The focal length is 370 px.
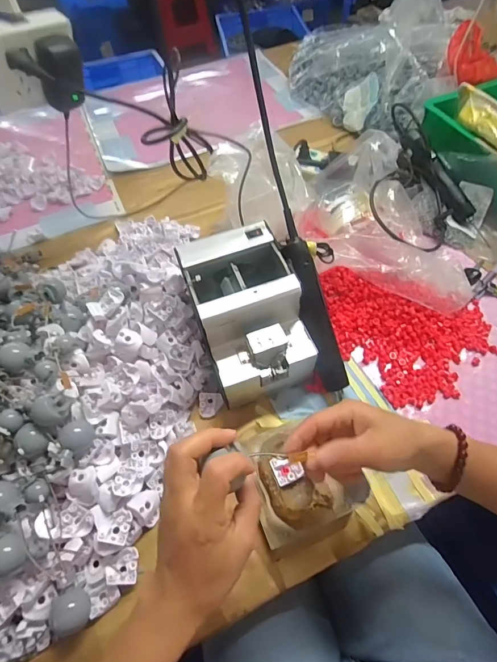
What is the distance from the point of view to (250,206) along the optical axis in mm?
582

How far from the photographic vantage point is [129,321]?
1.610ft

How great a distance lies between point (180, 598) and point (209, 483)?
81mm

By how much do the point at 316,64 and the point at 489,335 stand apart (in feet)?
2.71

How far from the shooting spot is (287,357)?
47.4 centimetres

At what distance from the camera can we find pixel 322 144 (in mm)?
857

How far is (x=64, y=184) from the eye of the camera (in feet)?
2.52

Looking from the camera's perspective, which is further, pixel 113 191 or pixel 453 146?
pixel 113 191

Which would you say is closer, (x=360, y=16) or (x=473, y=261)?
(x=473, y=261)

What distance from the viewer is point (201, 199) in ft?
2.34

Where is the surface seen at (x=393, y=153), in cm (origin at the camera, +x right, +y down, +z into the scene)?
(23.1, -28.4, 57.9)

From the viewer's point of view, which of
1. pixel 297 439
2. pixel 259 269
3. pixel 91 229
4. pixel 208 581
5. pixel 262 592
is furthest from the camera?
pixel 91 229

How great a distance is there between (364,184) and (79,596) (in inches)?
26.09

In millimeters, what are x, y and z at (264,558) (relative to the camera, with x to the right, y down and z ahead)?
(18, 249, 421)

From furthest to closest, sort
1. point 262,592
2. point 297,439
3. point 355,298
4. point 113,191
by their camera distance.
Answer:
point 113,191 → point 355,298 → point 262,592 → point 297,439

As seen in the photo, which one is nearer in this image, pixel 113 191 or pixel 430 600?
pixel 430 600

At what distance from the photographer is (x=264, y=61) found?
42.46 inches

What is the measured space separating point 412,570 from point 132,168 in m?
0.90

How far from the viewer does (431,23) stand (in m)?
0.83

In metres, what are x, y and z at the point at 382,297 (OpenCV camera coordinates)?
(0.206, -0.053, 0.569)

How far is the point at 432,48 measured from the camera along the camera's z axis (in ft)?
2.79

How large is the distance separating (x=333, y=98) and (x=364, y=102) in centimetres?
11.9

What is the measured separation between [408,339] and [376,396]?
10.3 cm
